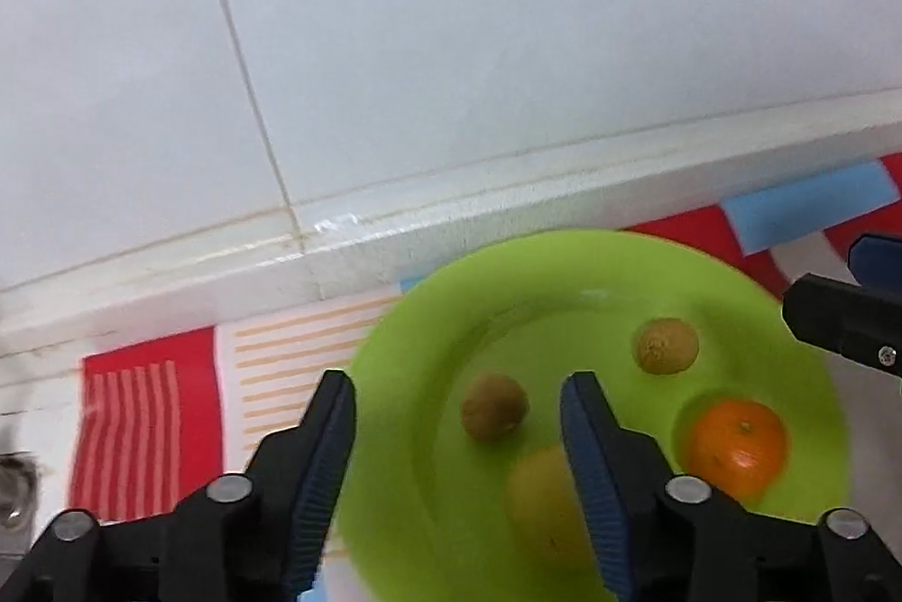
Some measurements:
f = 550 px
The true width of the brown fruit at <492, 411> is 2.9 cm.
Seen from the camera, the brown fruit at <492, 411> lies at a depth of 21.3 cm.
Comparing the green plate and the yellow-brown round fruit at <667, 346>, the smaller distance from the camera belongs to the yellow-brown round fruit.
